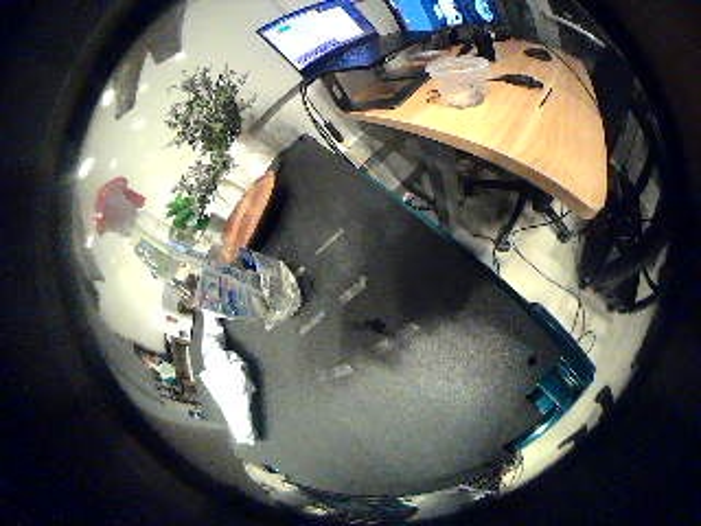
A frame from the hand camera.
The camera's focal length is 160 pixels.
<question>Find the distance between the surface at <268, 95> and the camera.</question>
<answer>42.0 cm.</answer>
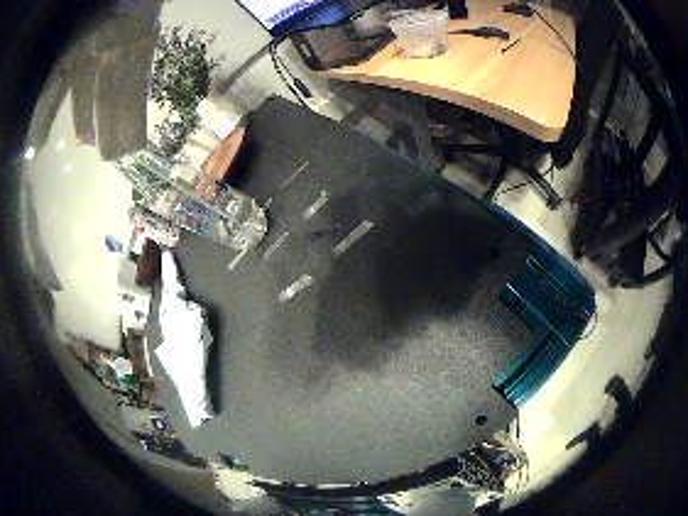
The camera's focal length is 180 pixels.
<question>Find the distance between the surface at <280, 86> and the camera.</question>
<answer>47.2 cm.</answer>
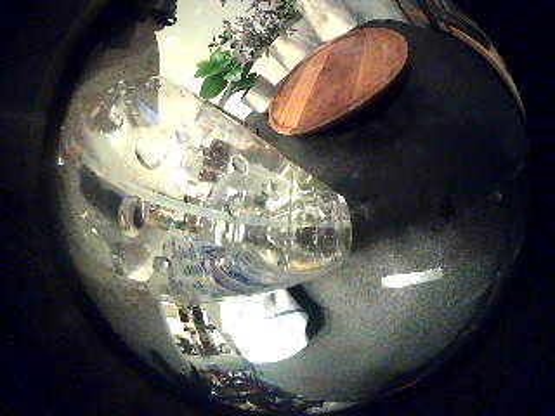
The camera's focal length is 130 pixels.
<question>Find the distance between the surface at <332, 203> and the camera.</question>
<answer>8.3 cm.</answer>
